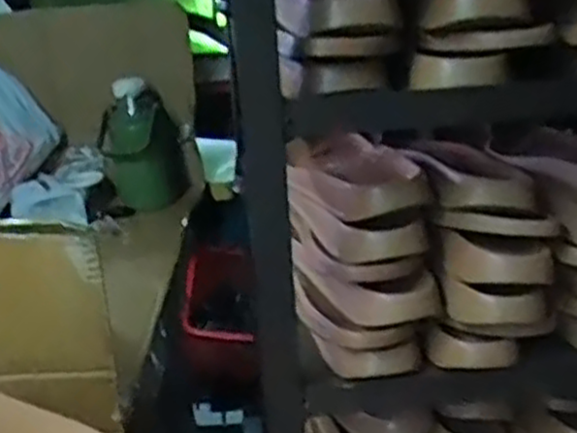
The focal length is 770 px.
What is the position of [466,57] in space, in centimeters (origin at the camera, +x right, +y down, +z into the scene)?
(13.2, -11.7, 57.4)

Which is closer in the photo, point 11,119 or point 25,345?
point 25,345

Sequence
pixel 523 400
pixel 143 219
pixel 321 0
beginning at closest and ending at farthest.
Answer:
pixel 321 0 → pixel 523 400 → pixel 143 219

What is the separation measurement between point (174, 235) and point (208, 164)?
19.9 centimetres

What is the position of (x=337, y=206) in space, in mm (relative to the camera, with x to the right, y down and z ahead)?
(42, -9, 658)

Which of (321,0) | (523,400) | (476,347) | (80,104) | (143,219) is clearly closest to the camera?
(321,0)

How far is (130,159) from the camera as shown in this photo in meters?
1.229

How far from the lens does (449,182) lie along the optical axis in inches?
25.26

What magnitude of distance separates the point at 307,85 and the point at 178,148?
76.2cm

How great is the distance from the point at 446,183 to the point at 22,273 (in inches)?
14.24

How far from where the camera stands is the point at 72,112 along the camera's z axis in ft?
4.568

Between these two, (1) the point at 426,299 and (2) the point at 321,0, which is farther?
(1) the point at 426,299

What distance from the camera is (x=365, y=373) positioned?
64.2 centimetres

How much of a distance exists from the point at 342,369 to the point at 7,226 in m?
0.301

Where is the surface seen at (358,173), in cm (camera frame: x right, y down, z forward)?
(6.6, -4.1, 73.1)

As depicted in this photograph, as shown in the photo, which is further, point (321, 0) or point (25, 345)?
point (25, 345)

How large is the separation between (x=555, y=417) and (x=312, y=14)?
1.456 ft

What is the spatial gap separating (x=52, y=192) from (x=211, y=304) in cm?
60.5

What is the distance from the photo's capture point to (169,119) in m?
1.291

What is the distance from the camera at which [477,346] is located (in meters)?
0.635

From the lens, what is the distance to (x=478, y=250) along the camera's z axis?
60.8 cm

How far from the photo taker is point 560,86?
1.911 feet

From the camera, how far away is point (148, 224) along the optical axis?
3.914 ft
